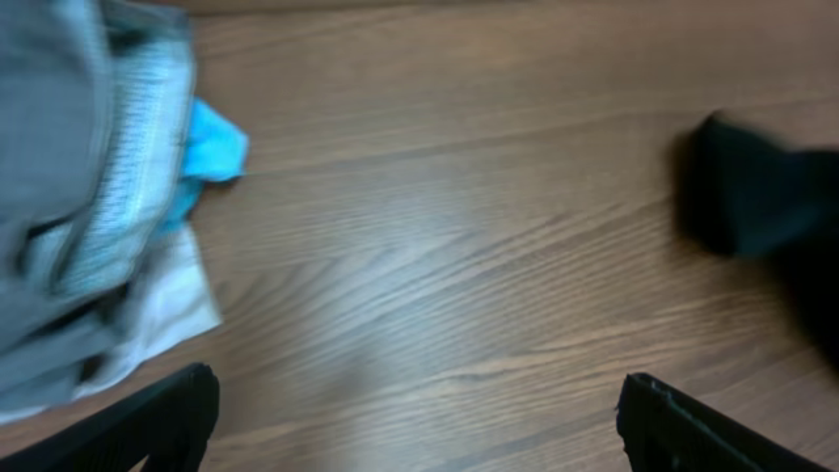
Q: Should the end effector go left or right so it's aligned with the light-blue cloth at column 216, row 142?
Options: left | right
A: left
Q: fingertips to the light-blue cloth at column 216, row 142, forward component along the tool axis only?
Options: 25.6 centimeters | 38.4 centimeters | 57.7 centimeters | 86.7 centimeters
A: 25.6 centimeters
